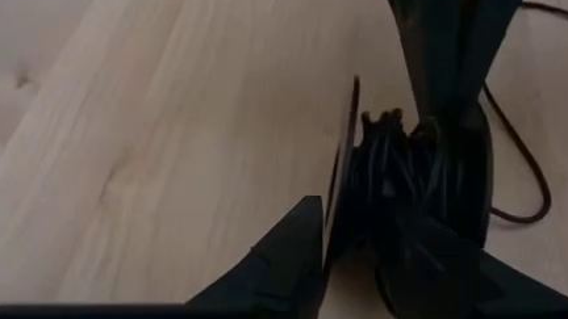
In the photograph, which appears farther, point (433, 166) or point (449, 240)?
point (433, 166)

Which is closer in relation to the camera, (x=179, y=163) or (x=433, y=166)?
(x=433, y=166)

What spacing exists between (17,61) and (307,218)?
17.0 cm

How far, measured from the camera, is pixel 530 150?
0.570ft

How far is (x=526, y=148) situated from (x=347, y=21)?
0.10 meters

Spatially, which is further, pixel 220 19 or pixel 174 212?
pixel 220 19

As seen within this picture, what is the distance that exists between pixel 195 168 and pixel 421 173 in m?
0.09

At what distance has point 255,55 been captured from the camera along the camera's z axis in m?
0.20

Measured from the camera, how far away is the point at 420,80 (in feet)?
0.43

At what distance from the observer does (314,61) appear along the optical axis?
196 mm

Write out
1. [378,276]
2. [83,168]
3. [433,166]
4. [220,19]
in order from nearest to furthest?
[433,166], [378,276], [83,168], [220,19]

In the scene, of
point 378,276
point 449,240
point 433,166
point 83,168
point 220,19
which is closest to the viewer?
point 449,240

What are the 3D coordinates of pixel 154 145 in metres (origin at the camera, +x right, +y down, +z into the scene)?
(-0.051, -0.006, 0.174)

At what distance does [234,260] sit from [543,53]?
17.7cm

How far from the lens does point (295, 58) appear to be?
196 mm

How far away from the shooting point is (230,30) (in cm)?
20.4

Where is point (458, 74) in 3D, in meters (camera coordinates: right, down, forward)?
(0.053, -0.026, 0.125)

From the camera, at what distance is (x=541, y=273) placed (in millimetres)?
149

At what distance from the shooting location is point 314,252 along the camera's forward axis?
0.259 ft

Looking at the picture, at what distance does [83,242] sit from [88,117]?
0.05 meters

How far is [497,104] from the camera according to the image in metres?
0.18

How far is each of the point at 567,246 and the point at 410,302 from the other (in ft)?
0.36

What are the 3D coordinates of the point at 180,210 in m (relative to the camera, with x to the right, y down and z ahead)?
(-0.038, 0.019, 0.161)
